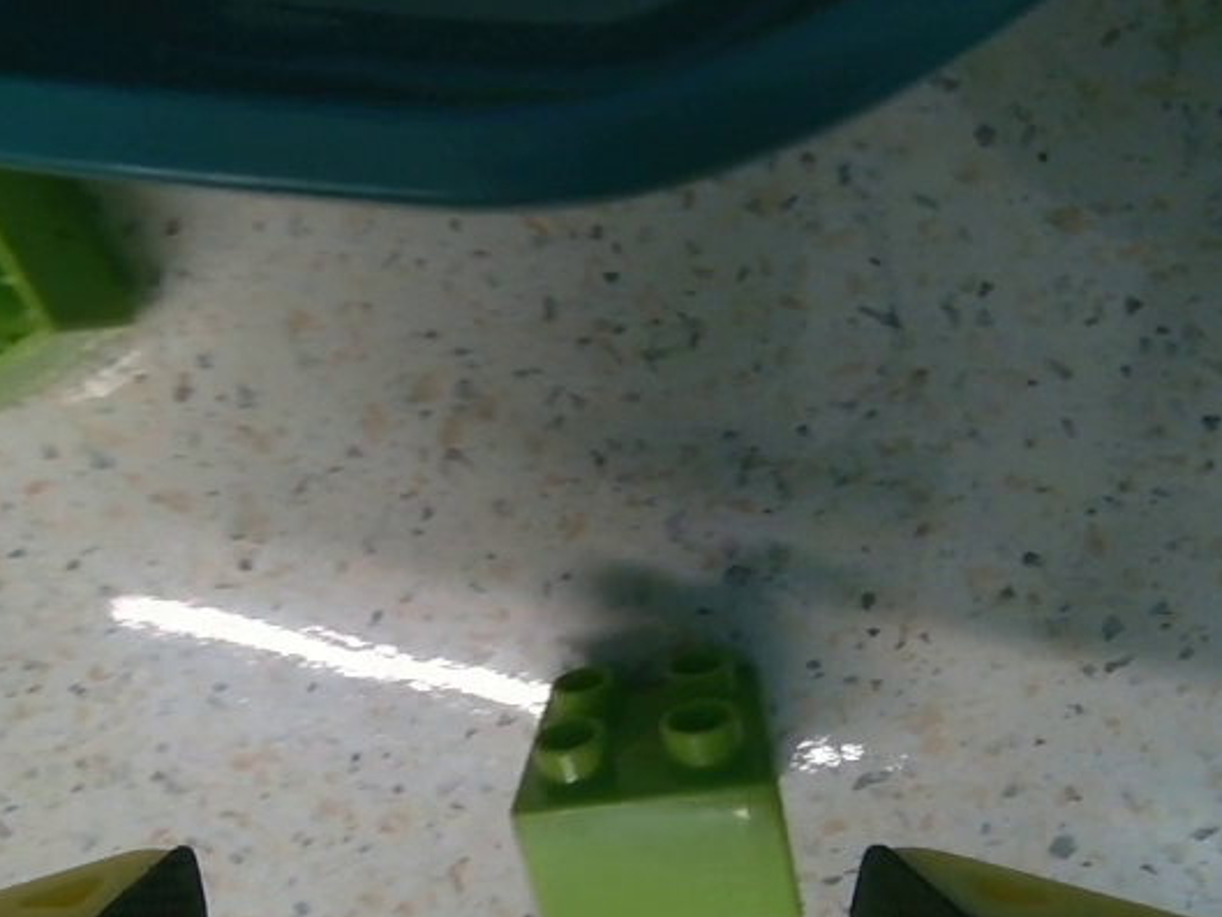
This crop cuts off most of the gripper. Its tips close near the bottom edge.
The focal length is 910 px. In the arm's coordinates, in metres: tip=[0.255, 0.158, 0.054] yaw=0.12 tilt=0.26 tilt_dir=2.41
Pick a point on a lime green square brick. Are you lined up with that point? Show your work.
Lime green square brick: pixel (661, 795)
Where the gripper would land: (547, 820)
Gap right in the picture: about 0.013 m
Gap up in the picture: about 0.005 m
Picture right, in the arm's axes = (cos(yaw), sin(yaw)) = (cos(0.12), sin(0.12)) = (0.993, 0.120)
Picture up, in the arm's axes = (-sin(yaw), cos(yaw)) = (-0.120, 0.993)
Move = gap right * picture right + gap up * picture up = 0.013 * (0.993, 0.120) + 0.005 * (-0.120, 0.993) = (0.012, 0.007) m
New position = tip + move = (0.255, 0.158) + (0.012, 0.007) = (0.267, 0.165) m
Distance to move = sqrt(0.012^2 + 0.007^2) = 0.014 m
Lined up (within 0.02 m)? 0.014 < 0.02, so yes
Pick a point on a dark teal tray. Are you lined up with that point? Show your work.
Dark teal tray: pixel (398, 114)
Where the gripper would land: (547, 820)
Gap right in the picture: about -0.005 m
Gap up in the picture: about 0.070 m
Picture right, in the arm's axes = (cos(yaw), sin(yaw)) = (cos(0.12), sin(0.12)) = (0.993, 0.120)
Picture up, in the arm's axes = (-sin(yaw), cos(yaw)) = (-0.120, 0.993)
Move = gap right * picture right + gap up * picture up = -0.005 * (0.993, 0.120) + 0.070 * (-0.120, 0.993) = (-0.013, 0.069) m
New position = tip + move = (0.255, 0.158) + (-0.013, 0.069) = (0.242, 0.227) m
Distance to move = sqrt((-0.013)^2 + 0.069^2) = 0.070 m
Lined up (within 0.02 m)? 0.070 >= 0.02, so no
